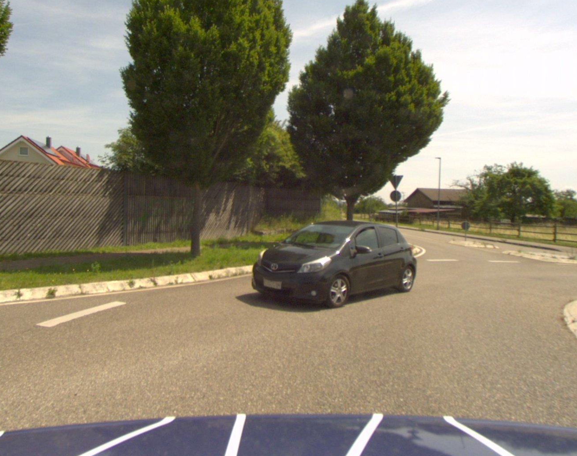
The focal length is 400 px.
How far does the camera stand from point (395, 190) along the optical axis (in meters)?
21.2

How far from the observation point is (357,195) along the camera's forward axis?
18519 millimetres

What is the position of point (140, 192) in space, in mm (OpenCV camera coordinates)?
(-5962, -1405, 15439)

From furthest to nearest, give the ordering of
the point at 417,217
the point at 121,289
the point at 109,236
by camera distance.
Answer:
1. the point at 417,217
2. the point at 109,236
3. the point at 121,289

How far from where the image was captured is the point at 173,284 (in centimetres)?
861

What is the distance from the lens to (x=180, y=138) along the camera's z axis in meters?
10.6

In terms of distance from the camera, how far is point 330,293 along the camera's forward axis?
7036mm

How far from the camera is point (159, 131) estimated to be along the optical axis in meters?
10.6

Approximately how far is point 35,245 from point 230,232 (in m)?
10.7

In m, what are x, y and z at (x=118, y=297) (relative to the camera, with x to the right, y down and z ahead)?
(-3.33, 1.34, 7.54)

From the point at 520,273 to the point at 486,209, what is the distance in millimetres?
39657

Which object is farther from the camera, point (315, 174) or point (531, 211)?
point (531, 211)

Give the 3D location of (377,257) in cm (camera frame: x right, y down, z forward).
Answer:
(160, 54, 780)

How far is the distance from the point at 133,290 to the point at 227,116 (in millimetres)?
6978

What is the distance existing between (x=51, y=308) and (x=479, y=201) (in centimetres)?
5432

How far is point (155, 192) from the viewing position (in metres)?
16.1

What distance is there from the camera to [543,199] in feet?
158

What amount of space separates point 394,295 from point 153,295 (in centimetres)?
515

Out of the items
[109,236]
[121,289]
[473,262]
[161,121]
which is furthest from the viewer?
[473,262]

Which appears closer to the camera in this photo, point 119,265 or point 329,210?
point 119,265

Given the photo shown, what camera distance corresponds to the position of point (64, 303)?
6.83m

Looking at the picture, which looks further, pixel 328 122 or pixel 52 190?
pixel 328 122

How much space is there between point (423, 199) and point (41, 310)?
261 ft
